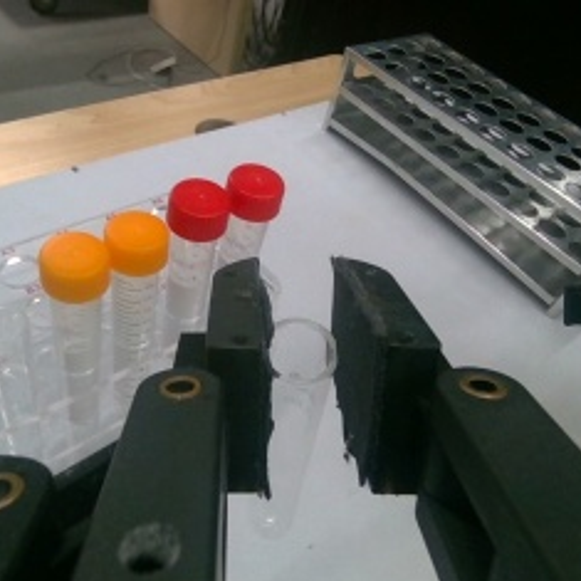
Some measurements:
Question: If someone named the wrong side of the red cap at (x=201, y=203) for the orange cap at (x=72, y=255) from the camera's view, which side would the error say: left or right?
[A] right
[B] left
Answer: A

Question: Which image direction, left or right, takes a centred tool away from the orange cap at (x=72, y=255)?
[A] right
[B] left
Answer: A

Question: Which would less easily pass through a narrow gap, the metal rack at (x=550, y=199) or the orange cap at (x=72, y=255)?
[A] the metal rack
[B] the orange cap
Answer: A

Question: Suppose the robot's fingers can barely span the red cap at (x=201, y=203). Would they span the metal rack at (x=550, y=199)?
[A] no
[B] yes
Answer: A

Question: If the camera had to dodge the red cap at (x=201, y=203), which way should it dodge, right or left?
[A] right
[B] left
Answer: A

